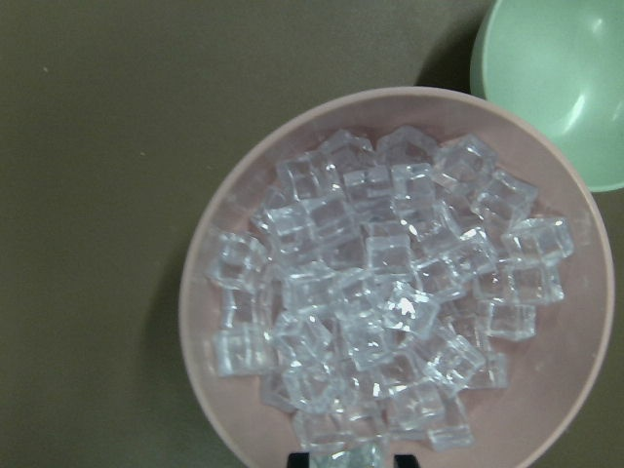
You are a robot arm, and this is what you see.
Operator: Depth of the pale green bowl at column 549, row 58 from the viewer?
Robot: 28.6cm.
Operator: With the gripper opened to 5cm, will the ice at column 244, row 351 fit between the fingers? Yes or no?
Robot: Yes.
